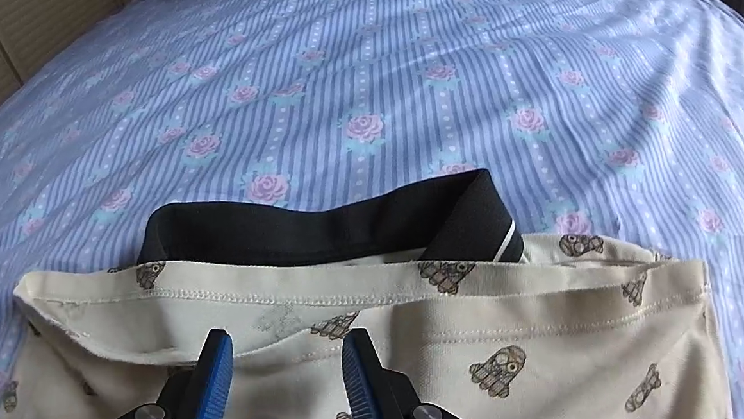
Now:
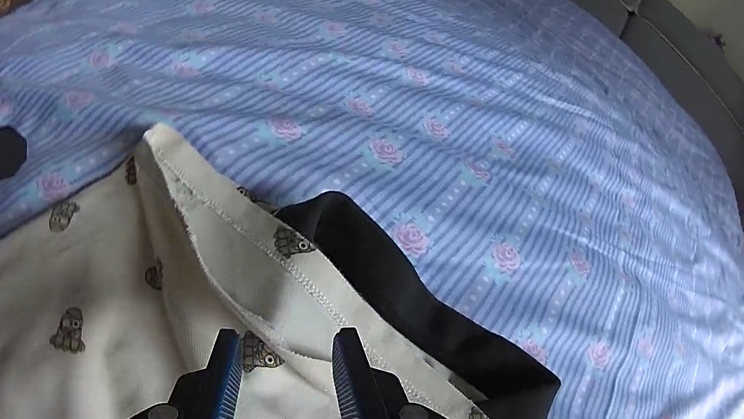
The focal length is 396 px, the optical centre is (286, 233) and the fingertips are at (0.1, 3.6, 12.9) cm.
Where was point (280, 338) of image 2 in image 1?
[188, 350]
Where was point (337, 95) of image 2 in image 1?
[150, 142]
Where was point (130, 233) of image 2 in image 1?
[55, 370]
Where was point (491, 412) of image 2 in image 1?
[440, 254]
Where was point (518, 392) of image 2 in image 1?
[450, 213]
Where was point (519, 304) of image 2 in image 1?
[409, 150]
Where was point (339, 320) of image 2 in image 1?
[226, 300]
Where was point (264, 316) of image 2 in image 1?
[167, 345]
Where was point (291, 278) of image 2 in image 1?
[165, 300]
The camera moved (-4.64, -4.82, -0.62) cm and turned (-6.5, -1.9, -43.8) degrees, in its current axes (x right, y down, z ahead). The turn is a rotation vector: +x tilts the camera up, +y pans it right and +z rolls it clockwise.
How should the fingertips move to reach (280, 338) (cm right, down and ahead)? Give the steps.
Same point in image 1: (188, 350)
Lens distortion: small
Corrected for the turn = (188, 350) rotated by (6.5, 1.9, 43.8) degrees = (166, 214)
Disparity in y = 214 - 338 = -124 px
Pixels from centre = 214 - 233 = -19 px
Depth = (focal length * move down - pixels from centre * move ahead) / disparity = (396 * (-4.82) - (-19) * (-0.62)) / (-124) = (-1908.72 - 11.78) / (-124) = -1920.5 / (-124) = 15.5 cm
Right of the camera = (x - centre x) * depth / focal length = (280 - 286) * 15.5 / 396 = -0.2 cm
Down from the camera = (y - centre y) * depth / focal length = (338 - 233) * 15.5 / 396 = 4.1 cm
From the fingertips = (right, down, depth) - fingertips = (-0.2, 4.1, 15.5) - (0.1, 3.6, 12.9) = (-0.3, 0.5, 2.6) cm
Between the fingers? no
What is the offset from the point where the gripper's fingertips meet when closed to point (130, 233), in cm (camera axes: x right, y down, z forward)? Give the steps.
Same point in image 1: (55, 370)
Lens distortion: too large to triangulate
Depth by eye ≈ 18.3 cm
Right of the camera ≈ -7.6 cm
Down from the camera ≈ 0.0 cm
From the fingertips = (right, down, depth) - fingertips = (-7.6, 0.0, 18.3) - (0.1, 3.6, 12.9) = (-7.7, -3.6, 5.4) cm
Between the fingers? no
